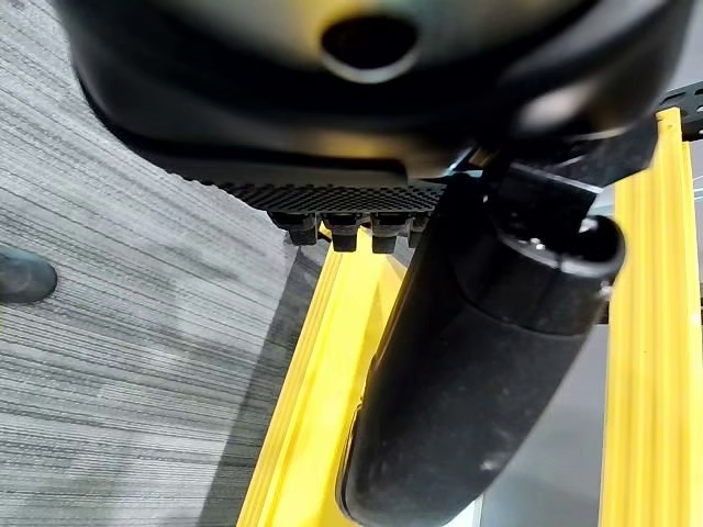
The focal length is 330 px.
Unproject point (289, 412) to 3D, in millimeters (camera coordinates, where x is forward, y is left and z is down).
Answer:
(436, 103, 179)

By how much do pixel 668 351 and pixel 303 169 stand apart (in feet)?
0.95

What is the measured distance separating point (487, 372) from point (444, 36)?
2.18 inches

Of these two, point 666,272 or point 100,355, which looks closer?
point 666,272

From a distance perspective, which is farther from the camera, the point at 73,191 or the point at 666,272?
the point at 73,191

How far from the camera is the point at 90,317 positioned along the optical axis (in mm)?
455

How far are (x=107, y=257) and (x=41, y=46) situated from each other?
307 millimetres

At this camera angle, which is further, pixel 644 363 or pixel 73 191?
pixel 73 191

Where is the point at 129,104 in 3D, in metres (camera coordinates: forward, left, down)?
(0.047, 0.034, -0.025)

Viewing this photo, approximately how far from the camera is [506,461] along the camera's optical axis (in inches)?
3.00

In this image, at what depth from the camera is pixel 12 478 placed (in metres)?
0.39

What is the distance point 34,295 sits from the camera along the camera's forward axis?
409mm

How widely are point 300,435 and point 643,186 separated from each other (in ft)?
1.49

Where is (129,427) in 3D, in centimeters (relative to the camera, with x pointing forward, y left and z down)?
(47.3, 34.1, 21.7)

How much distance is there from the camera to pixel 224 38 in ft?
0.13

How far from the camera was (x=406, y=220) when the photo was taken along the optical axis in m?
0.14

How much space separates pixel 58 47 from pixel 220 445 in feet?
2.13

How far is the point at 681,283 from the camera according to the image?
24.0 centimetres

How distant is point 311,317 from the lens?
1.641ft

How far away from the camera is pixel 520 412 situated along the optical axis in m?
0.07

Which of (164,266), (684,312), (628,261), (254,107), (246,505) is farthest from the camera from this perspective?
(164,266)

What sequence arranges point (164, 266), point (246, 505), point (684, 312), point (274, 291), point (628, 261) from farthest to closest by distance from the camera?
point (274, 291)
point (164, 266)
point (246, 505)
point (628, 261)
point (684, 312)

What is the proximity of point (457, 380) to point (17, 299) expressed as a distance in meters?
0.55
